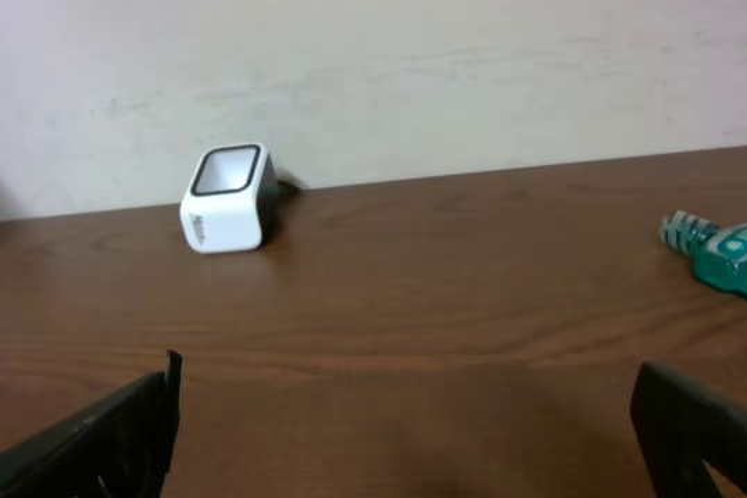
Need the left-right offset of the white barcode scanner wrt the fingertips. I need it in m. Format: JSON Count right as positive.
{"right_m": -0.18}
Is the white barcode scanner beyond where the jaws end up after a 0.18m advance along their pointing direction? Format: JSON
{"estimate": true}
